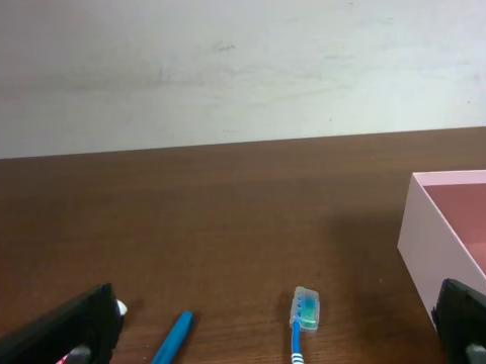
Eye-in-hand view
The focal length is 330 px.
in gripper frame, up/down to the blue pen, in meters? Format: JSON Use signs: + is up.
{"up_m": -0.153}
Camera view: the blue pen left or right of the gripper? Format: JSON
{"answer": "left"}
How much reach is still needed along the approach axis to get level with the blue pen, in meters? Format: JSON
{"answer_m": 0.099}
